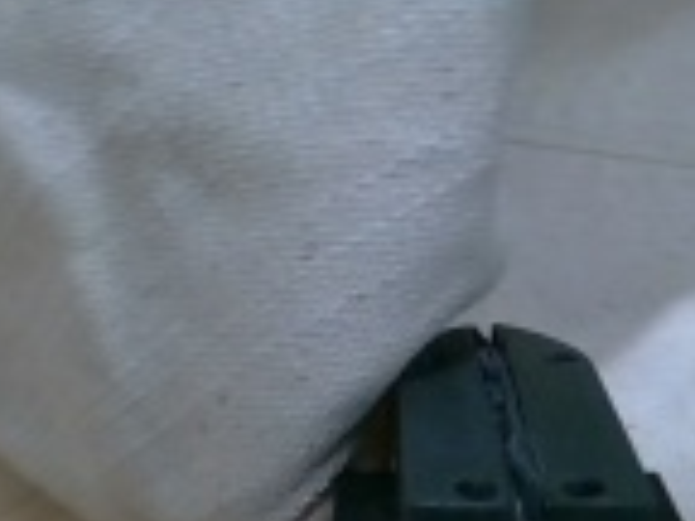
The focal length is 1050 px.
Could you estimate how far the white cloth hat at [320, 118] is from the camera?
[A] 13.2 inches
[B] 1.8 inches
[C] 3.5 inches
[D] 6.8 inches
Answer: C
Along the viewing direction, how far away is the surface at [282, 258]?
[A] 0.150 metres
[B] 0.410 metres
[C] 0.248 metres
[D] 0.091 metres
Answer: D
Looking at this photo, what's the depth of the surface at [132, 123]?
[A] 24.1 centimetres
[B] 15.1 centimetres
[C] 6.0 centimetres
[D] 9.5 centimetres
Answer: D
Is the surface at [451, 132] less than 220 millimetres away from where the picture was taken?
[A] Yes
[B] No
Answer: A
